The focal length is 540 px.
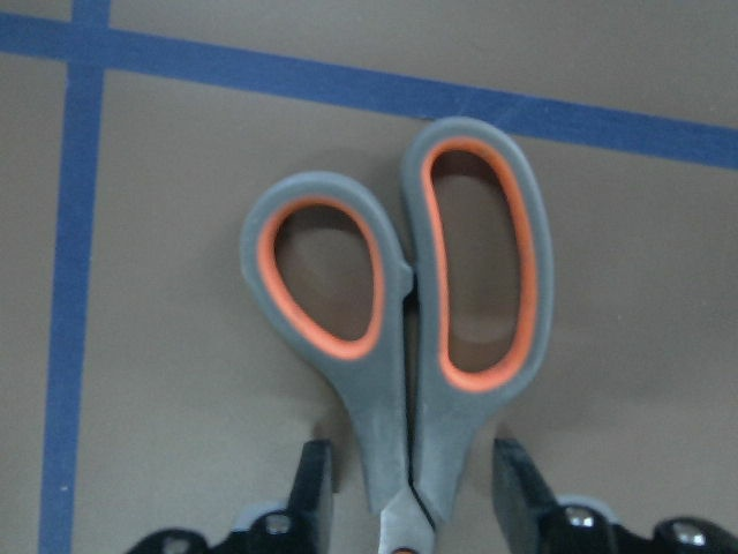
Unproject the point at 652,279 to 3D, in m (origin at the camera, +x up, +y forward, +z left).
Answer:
(0.000, 0.144, -0.076)

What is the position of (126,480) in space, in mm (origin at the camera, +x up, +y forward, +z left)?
(-60, 158, 72)

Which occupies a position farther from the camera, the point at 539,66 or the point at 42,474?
the point at 42,474

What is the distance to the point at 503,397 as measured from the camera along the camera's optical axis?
5.55 inches

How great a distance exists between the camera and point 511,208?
0.140 meters

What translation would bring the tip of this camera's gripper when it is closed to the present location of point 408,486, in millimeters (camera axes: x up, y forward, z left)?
(1, -14, 2)

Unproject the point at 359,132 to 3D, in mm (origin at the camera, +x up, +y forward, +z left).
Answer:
(38, 140, 3)

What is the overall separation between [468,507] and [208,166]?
120mm

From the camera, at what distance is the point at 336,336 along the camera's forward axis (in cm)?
14.8

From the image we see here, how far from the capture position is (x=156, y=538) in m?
0.104

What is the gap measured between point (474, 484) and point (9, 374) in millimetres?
137

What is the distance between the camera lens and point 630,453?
0.494 ft

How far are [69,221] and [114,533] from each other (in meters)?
0.094

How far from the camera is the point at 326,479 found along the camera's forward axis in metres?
0.140

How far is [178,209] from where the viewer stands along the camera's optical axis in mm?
145

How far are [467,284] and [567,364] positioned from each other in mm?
36

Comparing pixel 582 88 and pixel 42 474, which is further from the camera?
pixel 42 474

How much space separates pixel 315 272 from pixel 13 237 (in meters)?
0.084

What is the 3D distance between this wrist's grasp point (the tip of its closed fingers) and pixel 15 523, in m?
0.122

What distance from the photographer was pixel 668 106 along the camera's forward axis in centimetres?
13.7

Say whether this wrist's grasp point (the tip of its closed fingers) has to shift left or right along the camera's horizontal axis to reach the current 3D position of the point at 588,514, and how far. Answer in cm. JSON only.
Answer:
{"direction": "right", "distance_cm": 3.3}

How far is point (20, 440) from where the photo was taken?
15.7 centimetres

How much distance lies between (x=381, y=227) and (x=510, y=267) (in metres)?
0.037
